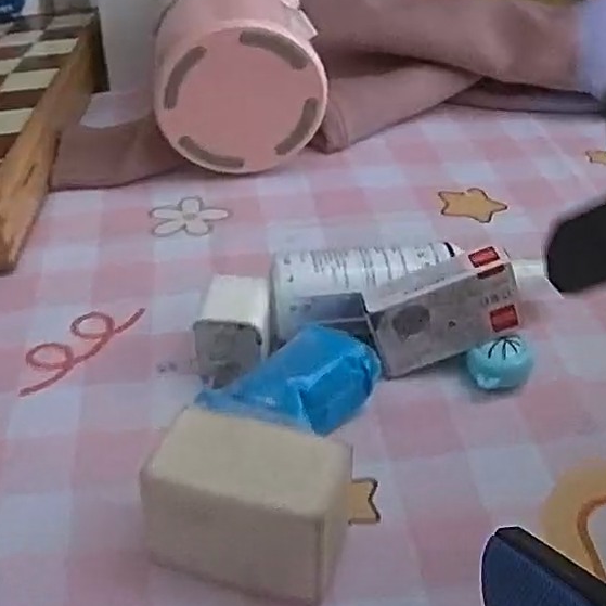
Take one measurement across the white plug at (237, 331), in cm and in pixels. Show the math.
Real span ≈ 2.7 cm
Edges: (193, 331), (270, 331)
Span in the image = 270 − 193 = 77 px
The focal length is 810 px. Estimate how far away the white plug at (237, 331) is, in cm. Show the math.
Depth = focal length × real span / span in the image = 810 × 2.7 / 77 = 28.4 cm
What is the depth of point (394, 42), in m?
0.455
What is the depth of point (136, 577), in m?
0.230
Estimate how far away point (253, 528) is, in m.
0.206
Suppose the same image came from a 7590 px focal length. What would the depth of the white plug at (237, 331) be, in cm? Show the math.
Depth = focal length × real span / span in the image = 7590 × 2.7 / 77 = 266.1 cm
